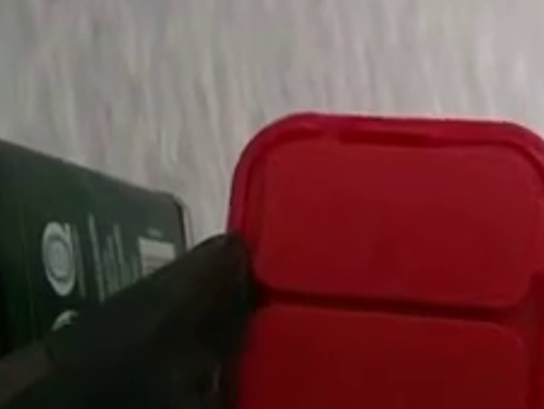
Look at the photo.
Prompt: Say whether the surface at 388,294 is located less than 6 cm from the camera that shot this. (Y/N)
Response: N.

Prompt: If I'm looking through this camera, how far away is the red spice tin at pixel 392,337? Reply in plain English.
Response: Roughly 10.3 cm from the viewpoint.

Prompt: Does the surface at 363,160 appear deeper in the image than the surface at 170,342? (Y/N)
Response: Y.

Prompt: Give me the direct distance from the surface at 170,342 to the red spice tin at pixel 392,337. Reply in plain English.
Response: Around 3.2 cm.

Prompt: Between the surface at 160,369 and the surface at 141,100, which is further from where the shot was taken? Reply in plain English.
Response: The farther one is the surface at 141,100.

